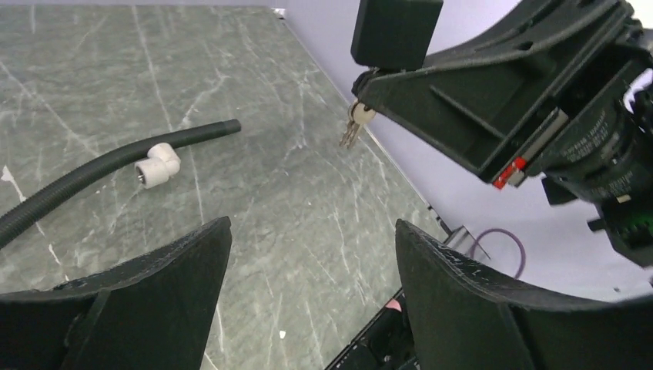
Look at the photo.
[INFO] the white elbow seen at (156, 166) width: 2.3 inches.
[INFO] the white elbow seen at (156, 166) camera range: 17.5 inches.
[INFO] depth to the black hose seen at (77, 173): 16.0 inches.
